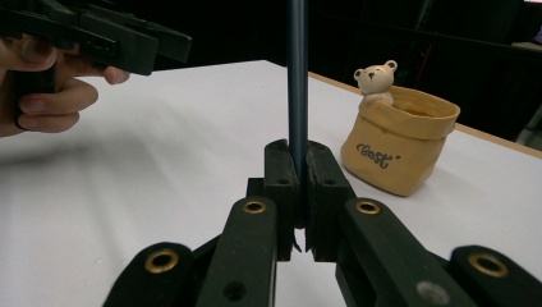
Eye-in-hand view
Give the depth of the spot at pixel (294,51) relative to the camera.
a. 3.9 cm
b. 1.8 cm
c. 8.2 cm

c

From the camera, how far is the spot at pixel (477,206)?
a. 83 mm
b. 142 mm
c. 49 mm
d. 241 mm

d

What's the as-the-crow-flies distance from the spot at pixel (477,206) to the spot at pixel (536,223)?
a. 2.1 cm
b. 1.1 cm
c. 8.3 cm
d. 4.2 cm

d

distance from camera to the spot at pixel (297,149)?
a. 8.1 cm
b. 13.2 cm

a

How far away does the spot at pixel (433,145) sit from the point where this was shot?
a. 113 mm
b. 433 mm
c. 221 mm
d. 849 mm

c

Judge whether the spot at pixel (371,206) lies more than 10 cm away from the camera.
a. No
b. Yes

a

